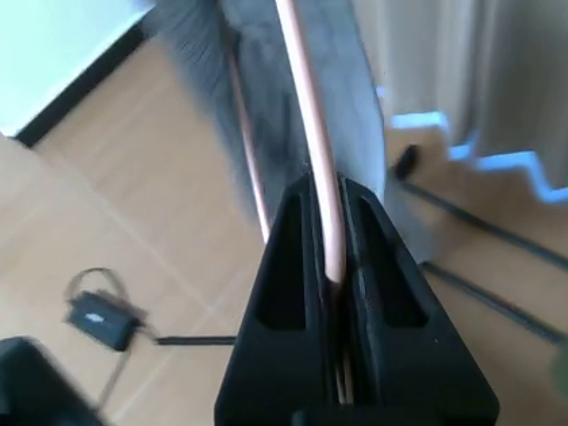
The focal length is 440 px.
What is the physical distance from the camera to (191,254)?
1248 millimetres

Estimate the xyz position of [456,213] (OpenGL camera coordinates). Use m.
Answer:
(0.413, 0.000, -1.039)

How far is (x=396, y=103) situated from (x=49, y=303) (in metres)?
1.176

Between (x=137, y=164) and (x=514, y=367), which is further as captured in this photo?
(x=137, y=164)

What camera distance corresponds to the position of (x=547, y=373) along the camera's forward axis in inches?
33.50

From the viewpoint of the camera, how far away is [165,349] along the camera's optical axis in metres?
1.158

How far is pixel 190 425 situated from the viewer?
1054 millimetres

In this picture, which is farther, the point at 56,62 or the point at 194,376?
the point at 56,62

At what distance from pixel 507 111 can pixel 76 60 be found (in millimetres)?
1565

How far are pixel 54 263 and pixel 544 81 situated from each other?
56.09 inches

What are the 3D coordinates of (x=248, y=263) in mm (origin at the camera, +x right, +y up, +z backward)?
(-95, -133, -1180)

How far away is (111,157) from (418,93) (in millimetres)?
1017

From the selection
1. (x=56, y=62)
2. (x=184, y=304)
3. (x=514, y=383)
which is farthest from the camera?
(x=56, y=62)

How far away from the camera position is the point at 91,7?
1.656 m

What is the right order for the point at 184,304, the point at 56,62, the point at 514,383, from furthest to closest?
the point at 56,62, the point at 184,304, the point at 514,383

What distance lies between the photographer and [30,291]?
4.585 ft

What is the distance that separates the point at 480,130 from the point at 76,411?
0.928m

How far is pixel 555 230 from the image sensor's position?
954 mm

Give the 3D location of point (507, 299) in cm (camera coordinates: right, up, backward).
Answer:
(48.2, -18.6, -93.0)

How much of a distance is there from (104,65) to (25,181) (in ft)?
1.724

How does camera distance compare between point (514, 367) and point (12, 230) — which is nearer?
point (514, 367)

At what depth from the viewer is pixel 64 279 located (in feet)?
4.495

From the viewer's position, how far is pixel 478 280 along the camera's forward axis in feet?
3.180
